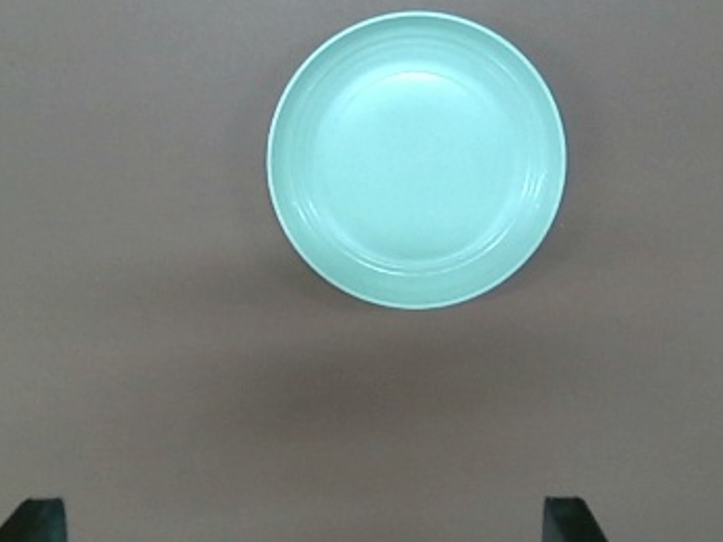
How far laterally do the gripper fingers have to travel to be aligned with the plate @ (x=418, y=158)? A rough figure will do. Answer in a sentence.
The lateral offset of the plate @ (x=418, y=158) from the gripper fingertips is 5 centimeters to the right.
